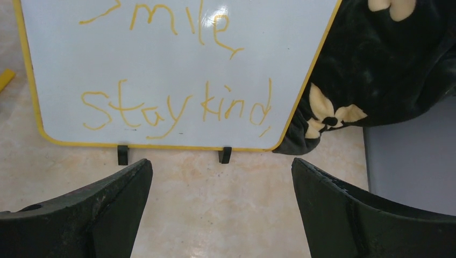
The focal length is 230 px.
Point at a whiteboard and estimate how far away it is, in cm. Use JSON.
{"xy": [166, 73], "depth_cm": 28.7}
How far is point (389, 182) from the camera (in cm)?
50.4
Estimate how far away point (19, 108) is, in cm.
31.8
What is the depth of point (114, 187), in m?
0.097
